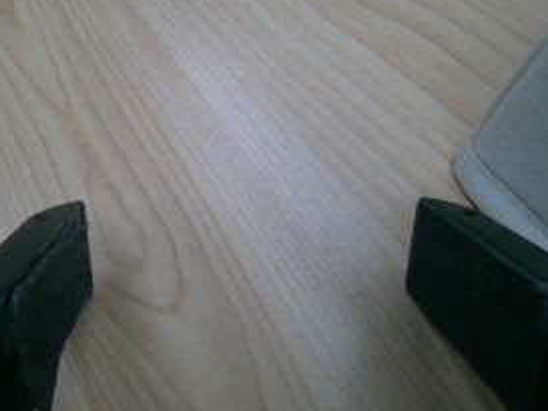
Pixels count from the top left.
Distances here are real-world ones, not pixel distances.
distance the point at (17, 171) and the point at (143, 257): ~1.7 inches
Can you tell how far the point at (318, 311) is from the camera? ~4.0 inches
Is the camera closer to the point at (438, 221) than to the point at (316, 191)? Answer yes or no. yes
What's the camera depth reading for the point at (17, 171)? ~4.3 inches
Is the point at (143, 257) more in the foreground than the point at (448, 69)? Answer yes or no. yes
